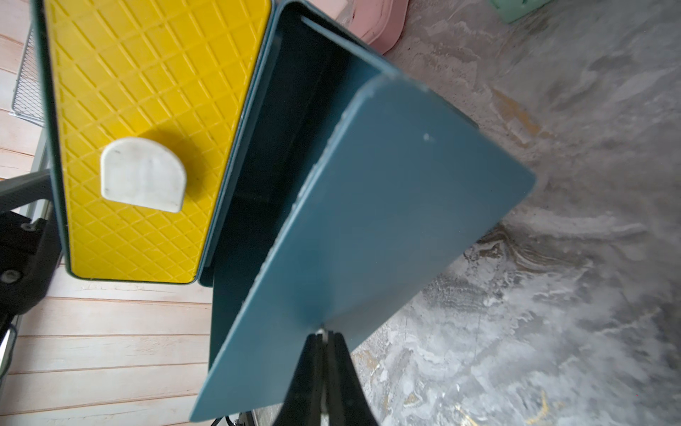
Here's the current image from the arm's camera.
Q1. How far does the spot at (x=229, y=388) lie from the point of view of this shot in m?
A1. approx. 0.117 metres

Q2. From where the camera is, is the spot at (x=71, y=332) the more distant one compared to the spot at (x=59, y=23)? Write 1 for yes and 0 for no.
A2. 1

Q3. which one closer to camera, the spot at (x=489, y=115) or the spot at (x=103, y=50)?
A3. the spot at (x=103, y=50)

Q4. How far from the camera would you say the spot at (x=499, y=368) is in m?
A4. approx. 0.131 metres

Q5. I want to know how far the spot at (x=184, y=88) is from the camera. Give it in m.
A5. approx. 0.106 metres

